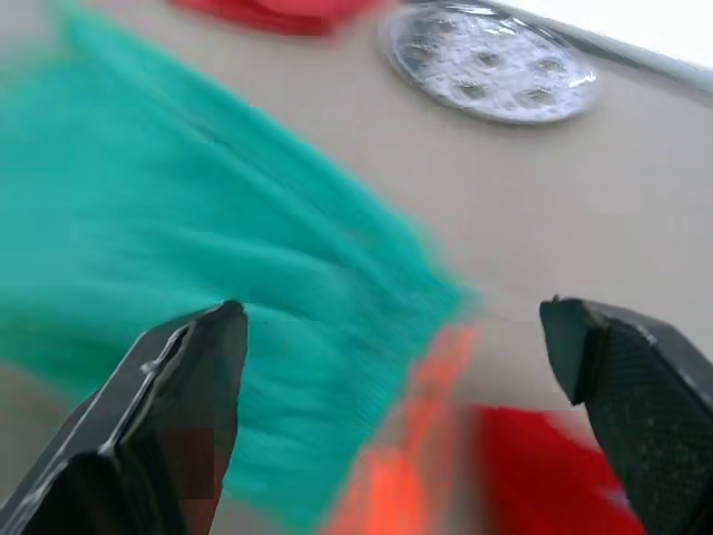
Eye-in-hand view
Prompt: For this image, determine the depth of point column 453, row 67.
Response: 15.0 inches

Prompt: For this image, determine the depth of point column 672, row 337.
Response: 2.8 inches

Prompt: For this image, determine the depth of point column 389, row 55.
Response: 15.6 inches

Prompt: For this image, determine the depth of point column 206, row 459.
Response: 2.9 inches

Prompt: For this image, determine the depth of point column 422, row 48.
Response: 15.5 inches

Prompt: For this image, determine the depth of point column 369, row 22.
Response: 16.8 inches

